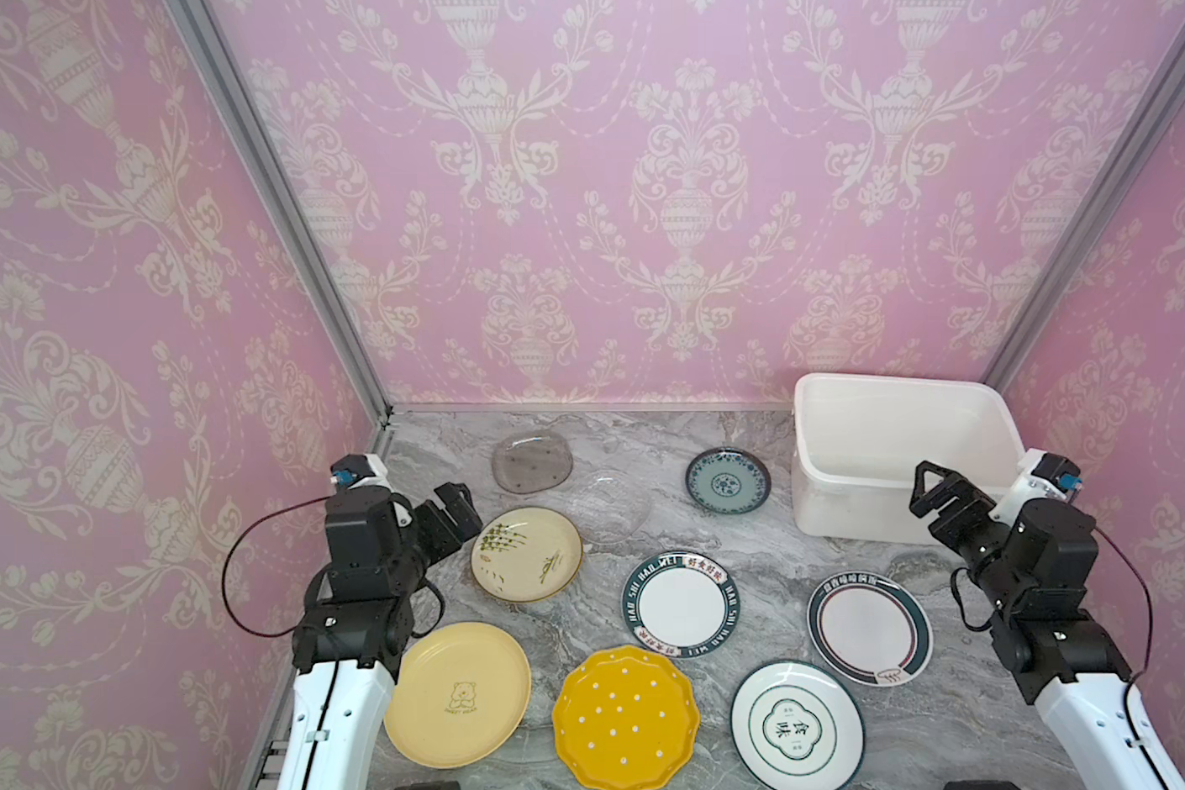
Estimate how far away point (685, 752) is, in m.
0.817
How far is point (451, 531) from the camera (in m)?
0.678
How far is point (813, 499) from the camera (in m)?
0.961
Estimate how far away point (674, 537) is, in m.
1.052
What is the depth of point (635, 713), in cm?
85.5
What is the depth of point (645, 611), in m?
0.956
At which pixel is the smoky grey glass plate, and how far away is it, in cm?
(526, 463), 115.1 cm
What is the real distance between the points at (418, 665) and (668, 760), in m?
0.377
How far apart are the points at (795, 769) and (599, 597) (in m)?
0.367
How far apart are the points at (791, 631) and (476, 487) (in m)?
0.589
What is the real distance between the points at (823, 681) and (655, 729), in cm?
24.5
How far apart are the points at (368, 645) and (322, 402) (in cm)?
70.3
